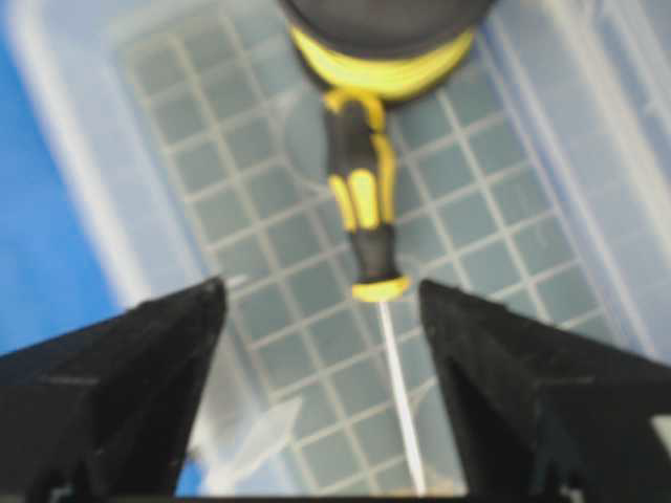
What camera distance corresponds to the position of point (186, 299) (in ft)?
0.429

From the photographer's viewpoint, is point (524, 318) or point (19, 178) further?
point (19, 178)

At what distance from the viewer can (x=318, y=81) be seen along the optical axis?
0.963 feet

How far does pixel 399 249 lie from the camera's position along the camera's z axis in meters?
0.303

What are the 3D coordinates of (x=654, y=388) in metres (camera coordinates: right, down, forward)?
(0.041, 0.016, 0.086)

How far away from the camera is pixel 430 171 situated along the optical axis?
0.983 ft

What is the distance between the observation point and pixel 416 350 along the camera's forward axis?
30.5 cm

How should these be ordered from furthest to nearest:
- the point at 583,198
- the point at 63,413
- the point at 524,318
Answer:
1. the point at 583,198
2. the point at 524,318
3. the point at 63,413

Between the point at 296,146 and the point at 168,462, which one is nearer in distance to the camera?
the point at 168,462

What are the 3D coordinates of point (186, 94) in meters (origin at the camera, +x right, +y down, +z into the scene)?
(-0.066, -0.076, 0.310)

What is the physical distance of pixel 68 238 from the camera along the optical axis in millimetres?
308

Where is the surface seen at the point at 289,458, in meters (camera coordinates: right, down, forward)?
(-0.019, 0.093, 0.320)

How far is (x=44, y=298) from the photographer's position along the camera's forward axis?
31.1 cm

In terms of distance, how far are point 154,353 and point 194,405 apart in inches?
1.10

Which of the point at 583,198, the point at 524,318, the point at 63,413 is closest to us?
the point at 63,413

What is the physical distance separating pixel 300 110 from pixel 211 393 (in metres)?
0.133

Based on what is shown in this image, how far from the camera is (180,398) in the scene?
0.128 metres

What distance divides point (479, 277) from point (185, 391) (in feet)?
0.639

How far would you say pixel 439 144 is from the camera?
0.299 meters

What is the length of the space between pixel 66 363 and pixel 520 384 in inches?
2.50

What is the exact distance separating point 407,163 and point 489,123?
0.039 m

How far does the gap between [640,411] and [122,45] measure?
28.8cm
